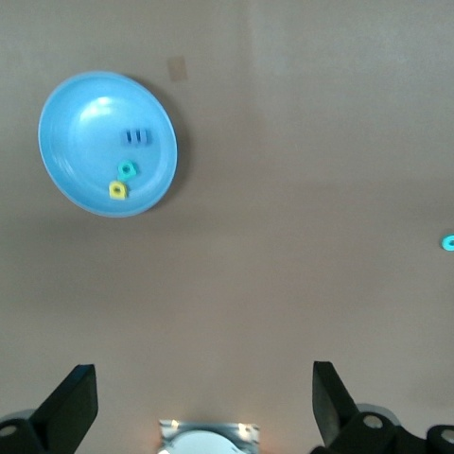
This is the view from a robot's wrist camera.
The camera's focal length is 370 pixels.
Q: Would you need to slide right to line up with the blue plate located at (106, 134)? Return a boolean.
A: false
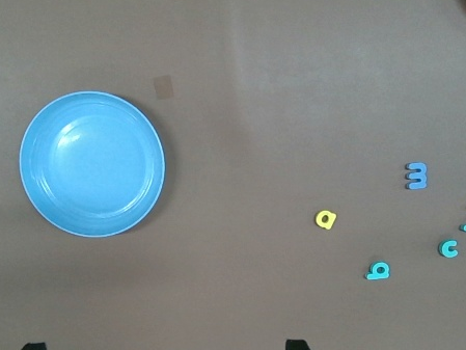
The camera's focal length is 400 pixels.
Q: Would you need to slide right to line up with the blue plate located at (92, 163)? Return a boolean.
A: false
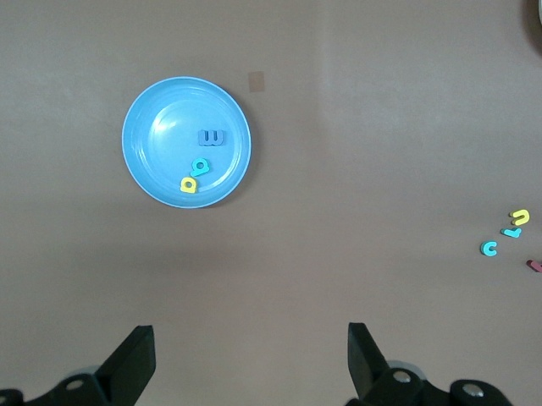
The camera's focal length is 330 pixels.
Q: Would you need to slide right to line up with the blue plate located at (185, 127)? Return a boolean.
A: false
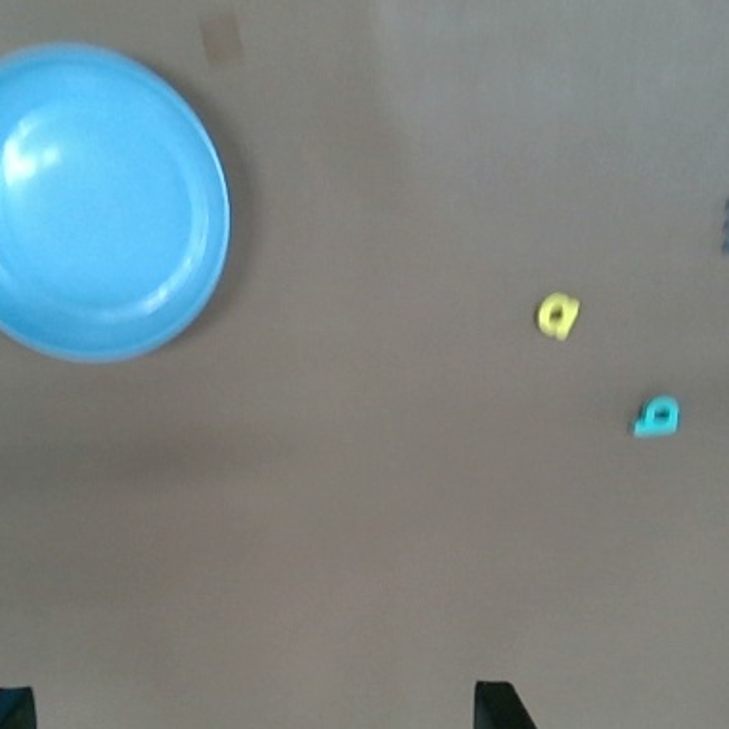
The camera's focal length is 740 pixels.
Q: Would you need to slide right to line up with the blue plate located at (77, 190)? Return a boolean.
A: false
